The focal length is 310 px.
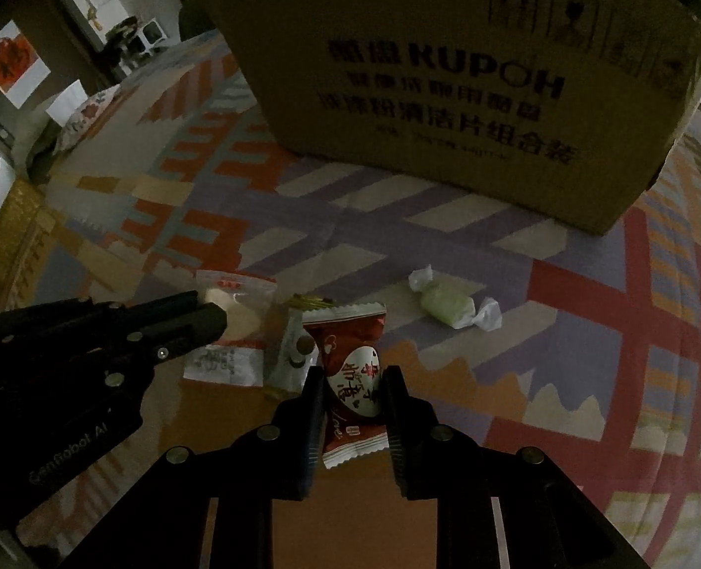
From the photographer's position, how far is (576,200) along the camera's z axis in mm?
127

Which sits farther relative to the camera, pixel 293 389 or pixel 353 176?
pixel 353 176

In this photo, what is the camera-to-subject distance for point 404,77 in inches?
4.48

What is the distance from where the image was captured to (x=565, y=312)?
134mm

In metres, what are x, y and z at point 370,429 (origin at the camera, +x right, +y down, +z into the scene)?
(0.007, 0.052, 0.102)

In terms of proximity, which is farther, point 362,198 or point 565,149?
point 362,198

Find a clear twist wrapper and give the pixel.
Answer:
(449, 305)

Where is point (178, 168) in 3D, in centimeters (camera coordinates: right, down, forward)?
(-16.9, -11.5, 25.1)

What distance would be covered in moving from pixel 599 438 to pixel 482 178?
0.517 ft

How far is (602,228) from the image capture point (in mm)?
131

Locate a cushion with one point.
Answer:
(81,115)

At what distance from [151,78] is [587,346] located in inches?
32.80

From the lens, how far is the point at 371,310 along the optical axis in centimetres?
12.3

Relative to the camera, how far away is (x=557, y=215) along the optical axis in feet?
0.48

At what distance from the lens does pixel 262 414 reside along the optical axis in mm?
148

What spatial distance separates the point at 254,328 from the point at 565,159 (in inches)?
7.10

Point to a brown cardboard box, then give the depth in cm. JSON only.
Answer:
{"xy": [474, 75], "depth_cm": 9.7}

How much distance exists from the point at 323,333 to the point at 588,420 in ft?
0.47

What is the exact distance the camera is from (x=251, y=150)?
23.1 centimetres

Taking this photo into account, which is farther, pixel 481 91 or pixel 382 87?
pixel 382 87
